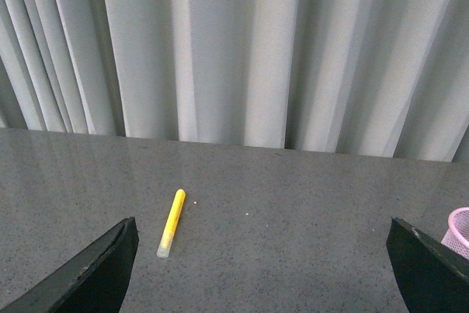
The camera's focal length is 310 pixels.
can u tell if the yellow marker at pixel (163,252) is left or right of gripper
left
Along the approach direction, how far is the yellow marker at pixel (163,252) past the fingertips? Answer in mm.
218
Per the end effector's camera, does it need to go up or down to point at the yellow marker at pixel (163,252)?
down
